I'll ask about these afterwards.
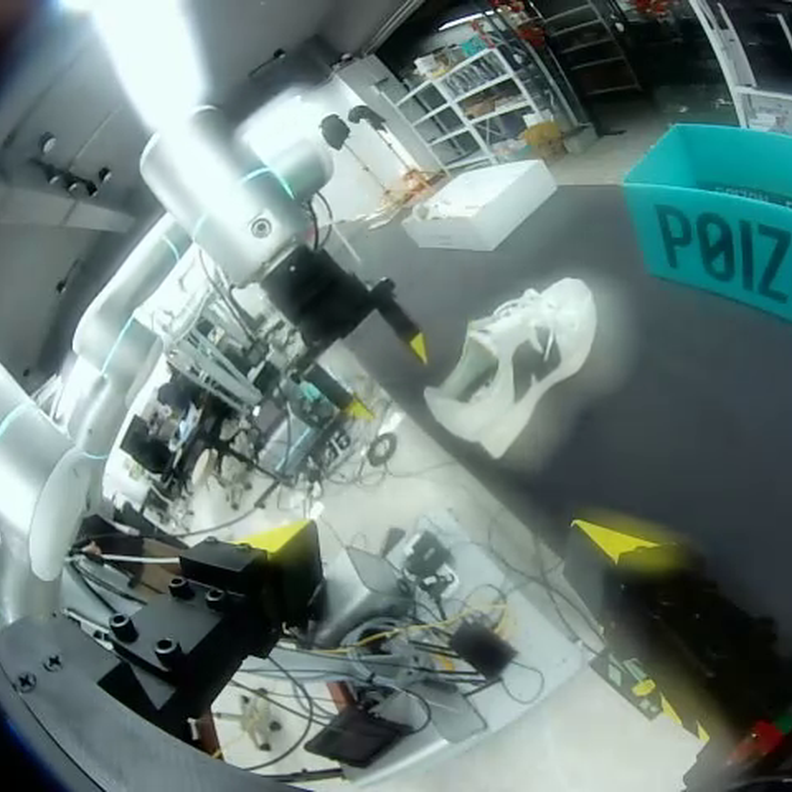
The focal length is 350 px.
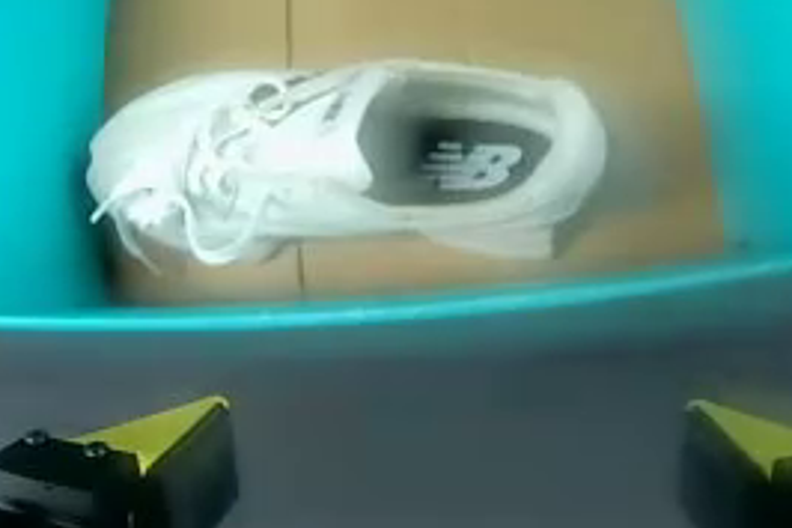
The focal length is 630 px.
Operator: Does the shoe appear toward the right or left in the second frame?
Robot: left
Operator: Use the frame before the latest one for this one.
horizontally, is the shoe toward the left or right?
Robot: right
